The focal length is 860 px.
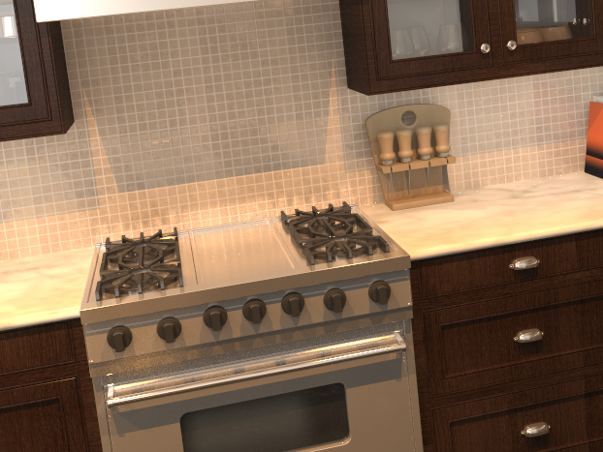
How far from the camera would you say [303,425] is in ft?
8.51

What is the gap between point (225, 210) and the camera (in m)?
3.02

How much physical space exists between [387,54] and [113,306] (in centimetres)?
113

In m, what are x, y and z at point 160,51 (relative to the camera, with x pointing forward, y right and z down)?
(2.85, -0.47, -0.58)

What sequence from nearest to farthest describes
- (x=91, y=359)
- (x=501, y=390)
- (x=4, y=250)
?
(x=91, y=359), (x=501, y=390), (x=4, y=250)

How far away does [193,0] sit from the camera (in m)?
2.26

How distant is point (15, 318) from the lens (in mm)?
2364

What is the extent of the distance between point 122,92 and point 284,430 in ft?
3.95

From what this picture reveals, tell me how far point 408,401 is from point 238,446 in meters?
0.51

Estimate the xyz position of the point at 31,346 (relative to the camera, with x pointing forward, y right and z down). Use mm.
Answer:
(2404, -720, 317)

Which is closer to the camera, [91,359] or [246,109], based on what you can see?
[91,359]

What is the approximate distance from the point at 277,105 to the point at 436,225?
2.30 feet

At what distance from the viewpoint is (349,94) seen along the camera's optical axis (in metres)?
3.00

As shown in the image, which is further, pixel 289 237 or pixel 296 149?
pixel 296 149

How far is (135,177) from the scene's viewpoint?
2942mm

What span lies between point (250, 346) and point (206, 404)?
0.21 m

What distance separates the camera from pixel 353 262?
2440 mm

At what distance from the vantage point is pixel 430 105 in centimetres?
299

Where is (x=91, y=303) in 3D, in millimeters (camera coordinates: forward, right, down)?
(2370, -558, 201)

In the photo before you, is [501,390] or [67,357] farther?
[501,390]

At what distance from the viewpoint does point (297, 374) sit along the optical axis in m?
2.54

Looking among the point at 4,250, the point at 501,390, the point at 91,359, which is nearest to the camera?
the point at 91,359

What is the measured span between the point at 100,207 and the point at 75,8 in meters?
0.89
